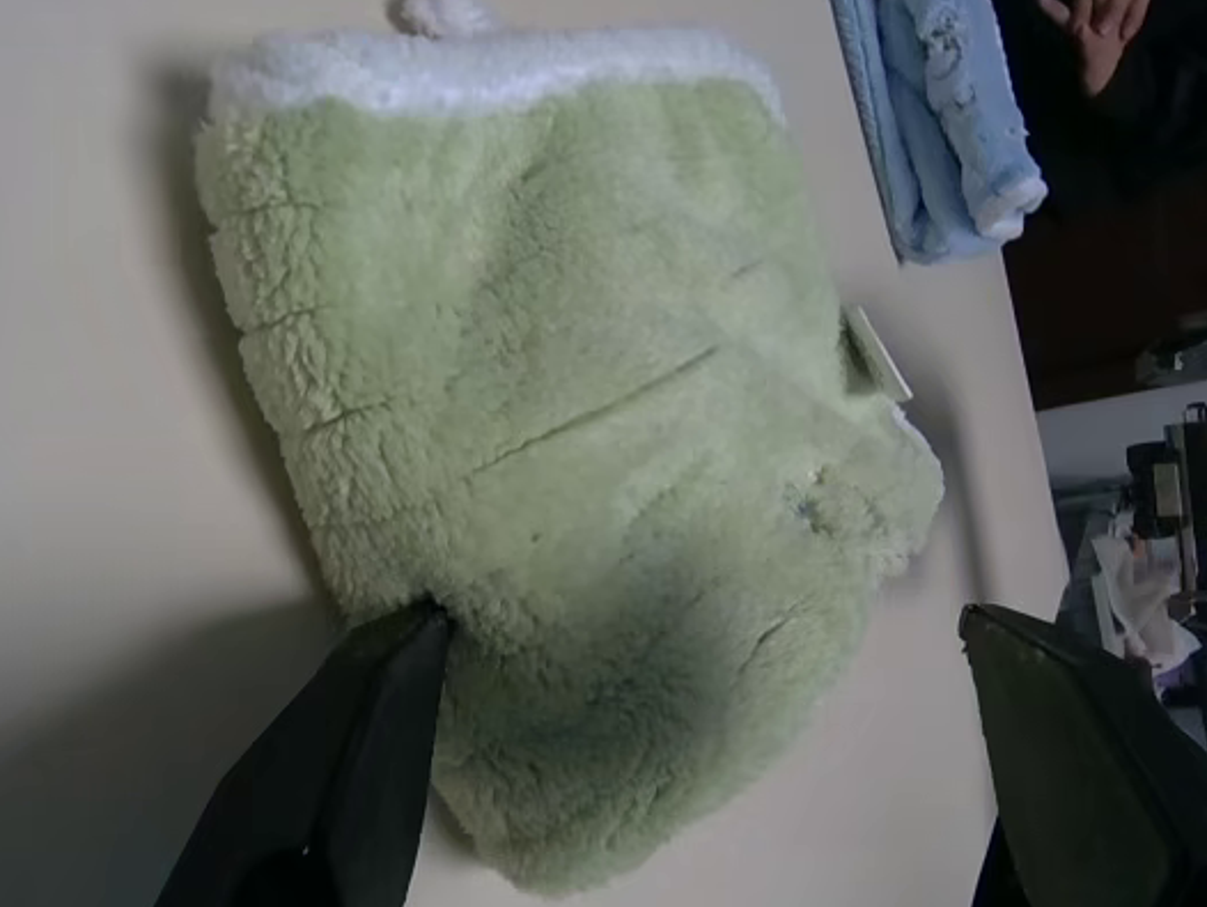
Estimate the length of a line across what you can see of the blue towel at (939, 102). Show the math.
Real size ~ 6.7 cm
Edges: (861, 123), (1008, 85)
Apparent size = sqrt((1008 - 861)**2 + (123 - 85)**2) = 152 px
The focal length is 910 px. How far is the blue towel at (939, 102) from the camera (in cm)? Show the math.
Depth = focal length * real size / apparent size = 910 * 6.7 / 152 = 40.1 cm
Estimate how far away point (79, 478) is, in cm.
9.8
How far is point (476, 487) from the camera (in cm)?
12.4
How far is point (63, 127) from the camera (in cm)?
10.1
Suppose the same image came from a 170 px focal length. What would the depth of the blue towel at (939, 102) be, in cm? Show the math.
Depth = focal length * real size / apparent size = 170 * 6.7 / 152 = 7.5 cm
